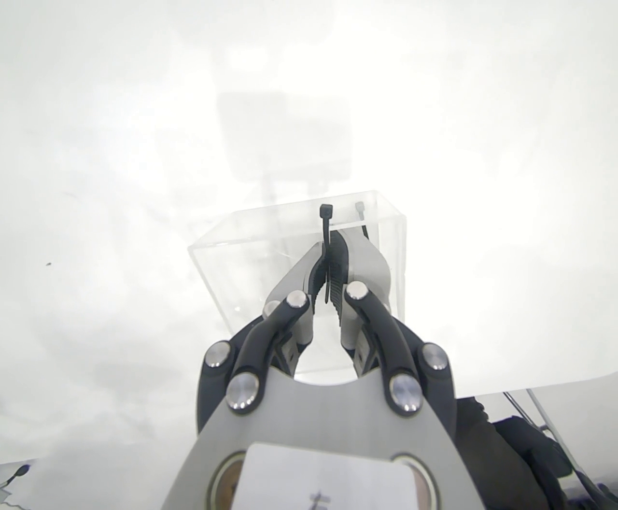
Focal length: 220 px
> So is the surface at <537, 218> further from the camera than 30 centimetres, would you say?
Nope
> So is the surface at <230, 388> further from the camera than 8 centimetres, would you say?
Nope
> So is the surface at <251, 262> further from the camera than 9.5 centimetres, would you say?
Yep
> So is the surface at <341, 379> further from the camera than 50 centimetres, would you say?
Nope
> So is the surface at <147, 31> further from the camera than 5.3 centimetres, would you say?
Yep
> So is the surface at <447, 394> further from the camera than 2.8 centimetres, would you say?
Yep
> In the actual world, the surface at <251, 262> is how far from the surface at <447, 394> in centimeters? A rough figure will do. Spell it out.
Thirteen centimetres
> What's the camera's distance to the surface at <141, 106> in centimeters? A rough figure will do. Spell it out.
Eleven centimetres
